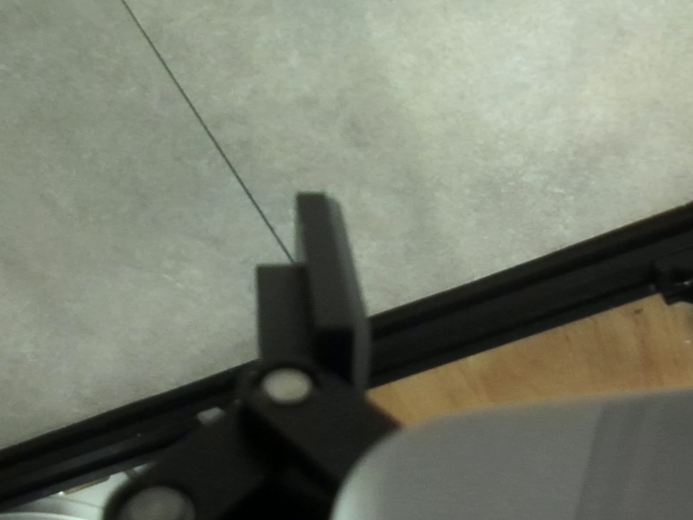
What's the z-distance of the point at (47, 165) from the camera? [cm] 28.3 cm
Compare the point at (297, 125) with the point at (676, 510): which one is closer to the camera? the point at (676, 510)
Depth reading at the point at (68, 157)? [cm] 28.2 cm
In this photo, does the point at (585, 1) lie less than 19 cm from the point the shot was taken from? no
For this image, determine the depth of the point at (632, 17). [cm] 26.8 cm
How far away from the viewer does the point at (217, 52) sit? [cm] 26.2 cm
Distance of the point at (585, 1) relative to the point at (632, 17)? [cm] 1.7 cm
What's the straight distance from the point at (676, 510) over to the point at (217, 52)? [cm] 21.6 cm
